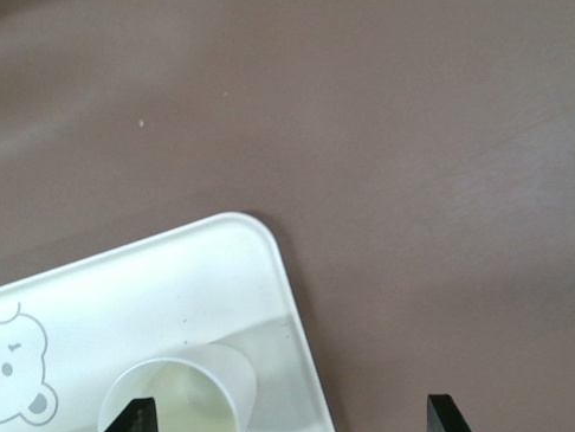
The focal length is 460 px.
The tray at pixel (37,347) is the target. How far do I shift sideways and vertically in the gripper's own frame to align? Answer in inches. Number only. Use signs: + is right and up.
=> (-7.7, -1.5)
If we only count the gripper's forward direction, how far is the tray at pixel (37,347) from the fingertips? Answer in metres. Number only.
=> 0.164
